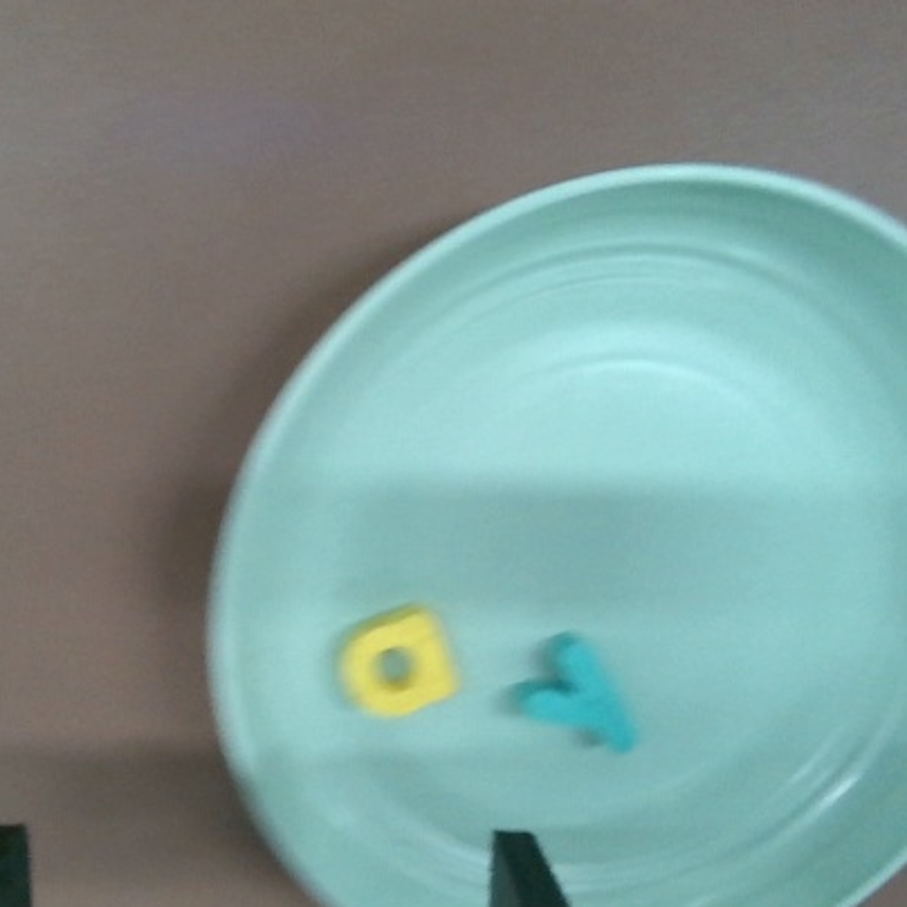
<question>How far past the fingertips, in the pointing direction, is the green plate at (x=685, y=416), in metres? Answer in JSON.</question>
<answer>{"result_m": 0.053}</answer>
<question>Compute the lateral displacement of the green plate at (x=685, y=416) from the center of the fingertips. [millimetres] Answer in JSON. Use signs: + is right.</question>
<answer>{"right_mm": 98}</answer>
